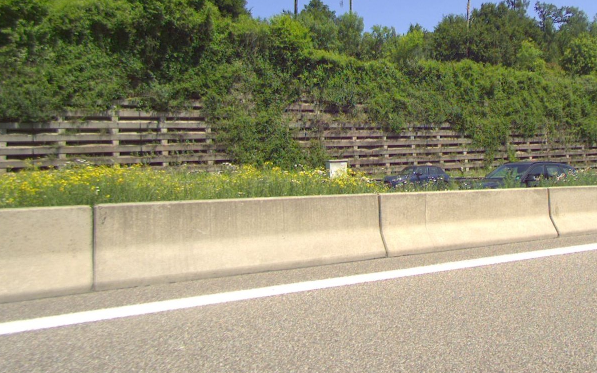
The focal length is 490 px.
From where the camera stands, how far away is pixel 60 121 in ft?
86.3

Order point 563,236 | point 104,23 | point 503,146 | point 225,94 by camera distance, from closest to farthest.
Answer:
1. point 563,236
2. point 104,23
3. point 225,94
4. point 503,146

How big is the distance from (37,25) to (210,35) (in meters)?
8.53

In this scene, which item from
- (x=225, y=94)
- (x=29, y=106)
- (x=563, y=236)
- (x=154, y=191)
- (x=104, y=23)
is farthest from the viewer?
(x=225, y=94)

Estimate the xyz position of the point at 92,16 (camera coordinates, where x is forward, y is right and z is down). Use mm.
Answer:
(27229, -10823, -8697)

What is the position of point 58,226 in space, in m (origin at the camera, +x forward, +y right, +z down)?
(5.30, -2.35, 0.37)

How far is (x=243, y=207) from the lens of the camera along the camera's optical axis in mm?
6070

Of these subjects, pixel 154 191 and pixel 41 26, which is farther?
pixel 41 26

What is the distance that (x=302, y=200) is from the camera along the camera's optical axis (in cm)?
639

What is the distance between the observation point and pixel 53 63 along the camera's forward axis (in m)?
26.4

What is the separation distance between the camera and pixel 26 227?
5.23 metres

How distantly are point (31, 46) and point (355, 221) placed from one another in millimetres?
25252

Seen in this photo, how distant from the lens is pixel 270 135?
30.1 metres

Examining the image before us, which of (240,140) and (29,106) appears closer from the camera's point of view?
(29,106)

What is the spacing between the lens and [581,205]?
855 centimetres

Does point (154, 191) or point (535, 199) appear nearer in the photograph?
point (154, 191)

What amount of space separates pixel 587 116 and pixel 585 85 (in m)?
4.00

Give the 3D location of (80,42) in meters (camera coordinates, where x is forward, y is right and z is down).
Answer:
(27.04, -11.29, -7.30)

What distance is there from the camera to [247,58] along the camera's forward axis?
1210 inches

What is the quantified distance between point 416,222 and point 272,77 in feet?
82.9

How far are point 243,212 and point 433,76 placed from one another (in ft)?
110

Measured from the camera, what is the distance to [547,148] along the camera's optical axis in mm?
40106

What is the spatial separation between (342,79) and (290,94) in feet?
13.4
